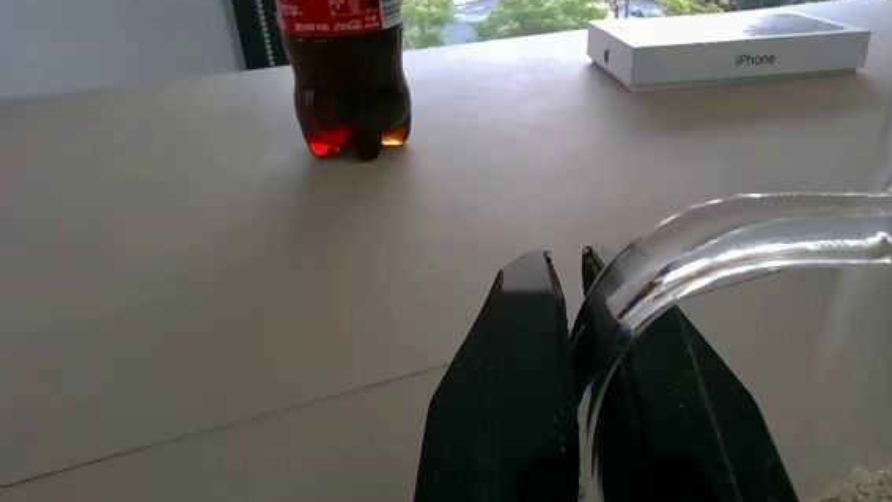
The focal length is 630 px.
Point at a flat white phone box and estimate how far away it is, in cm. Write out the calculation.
Location: (726, 46)
Edges: (589, 56), (868, 39)
Span in the image = sqrt((868 - 589)^2 + (56 - 39)^2) = 280 px
Physical span: about 21.6 cm
Distance = focal length * physical span / span in the image = 630 * 21.6 / 280 = 48.6 cm
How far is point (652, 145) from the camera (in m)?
0.38
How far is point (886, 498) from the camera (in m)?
0.13
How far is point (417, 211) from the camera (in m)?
0.31
